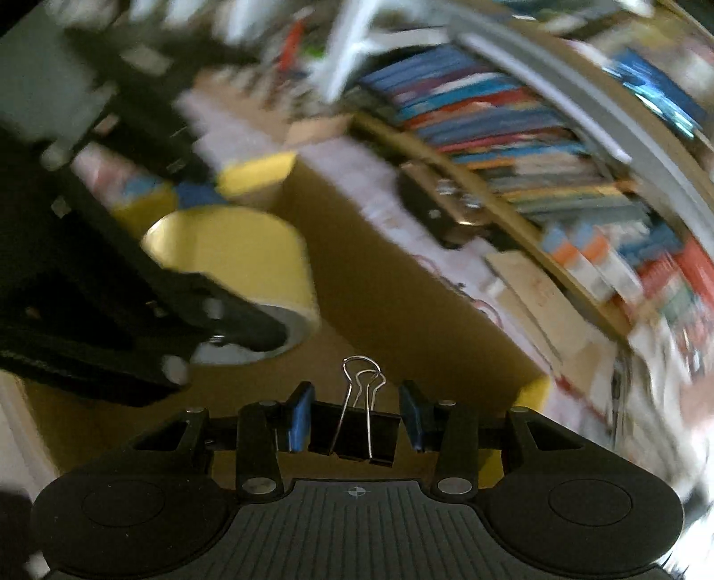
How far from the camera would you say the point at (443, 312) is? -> roughly 20.2cm
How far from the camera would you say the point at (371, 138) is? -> roughly 52.8cm
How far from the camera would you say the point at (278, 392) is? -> roughly 23.6cm
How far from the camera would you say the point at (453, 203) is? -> roughly 39.5cm
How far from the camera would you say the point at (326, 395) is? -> roughly 24.7cm
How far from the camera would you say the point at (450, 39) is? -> roughly 41.0cm
